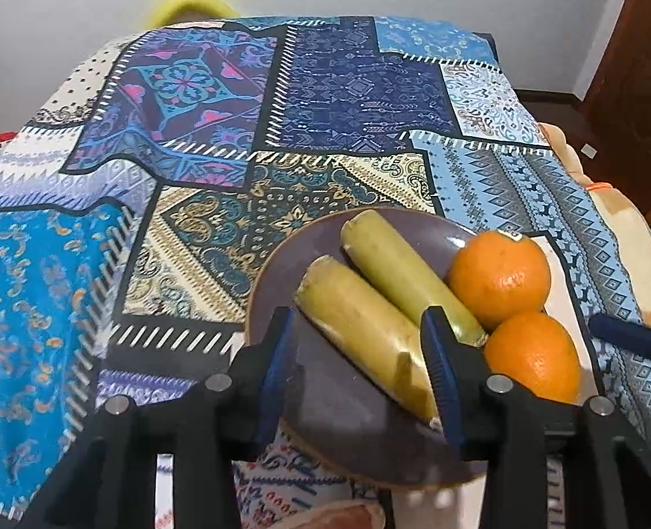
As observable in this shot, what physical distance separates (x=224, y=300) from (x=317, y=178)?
0.463 ft

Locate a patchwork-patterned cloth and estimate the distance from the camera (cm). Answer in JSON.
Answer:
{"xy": [223, 155], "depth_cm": 30.2}

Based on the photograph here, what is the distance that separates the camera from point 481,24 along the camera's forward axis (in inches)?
45.46

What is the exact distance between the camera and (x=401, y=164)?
31.2cm

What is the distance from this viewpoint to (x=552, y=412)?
0.065 metres

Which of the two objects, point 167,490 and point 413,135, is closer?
point 167,490

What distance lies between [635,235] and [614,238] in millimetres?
51

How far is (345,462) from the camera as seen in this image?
151 mm

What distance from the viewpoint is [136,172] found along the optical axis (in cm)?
25.0

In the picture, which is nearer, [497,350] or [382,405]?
[497,350]

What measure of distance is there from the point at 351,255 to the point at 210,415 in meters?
0.167

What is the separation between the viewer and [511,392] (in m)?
0.071

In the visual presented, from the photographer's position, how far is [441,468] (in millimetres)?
154

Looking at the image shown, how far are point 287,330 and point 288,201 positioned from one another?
190mm

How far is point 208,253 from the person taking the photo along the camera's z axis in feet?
0.792

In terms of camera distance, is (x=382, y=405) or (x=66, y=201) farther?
(x=66, y=201)

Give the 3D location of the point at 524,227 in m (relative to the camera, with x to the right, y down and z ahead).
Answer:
(0.174, -0.029, 0.274)

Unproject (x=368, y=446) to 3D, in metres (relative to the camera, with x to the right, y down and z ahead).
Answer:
(0.020, 0.095, 0.165)
